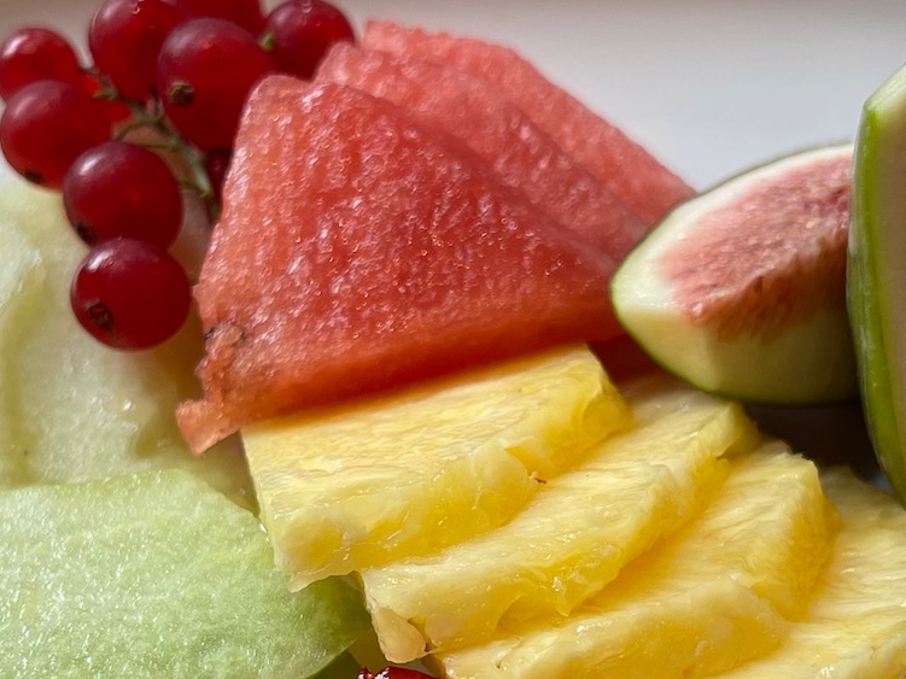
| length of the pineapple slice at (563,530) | 4.7 cm |
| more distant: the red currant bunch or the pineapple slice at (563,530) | the red currant bunch |
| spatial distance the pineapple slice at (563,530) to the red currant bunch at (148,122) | 10.2 cm |
